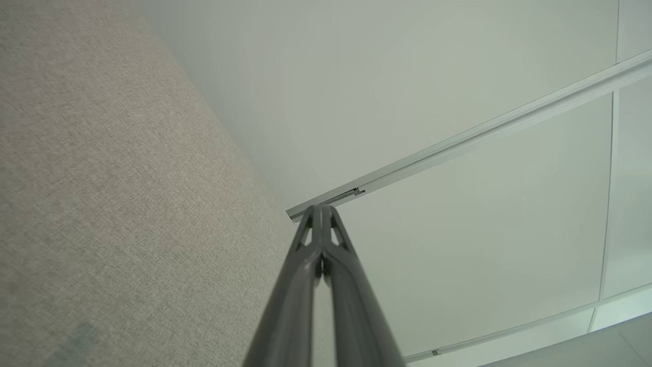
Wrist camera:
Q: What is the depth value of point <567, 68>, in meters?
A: approx. 0.632 m
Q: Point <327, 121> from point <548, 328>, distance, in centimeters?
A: approx. 150.1 cm
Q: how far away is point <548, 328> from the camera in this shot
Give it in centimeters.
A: approx. 119.5 cm
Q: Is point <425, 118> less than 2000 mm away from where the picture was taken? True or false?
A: true
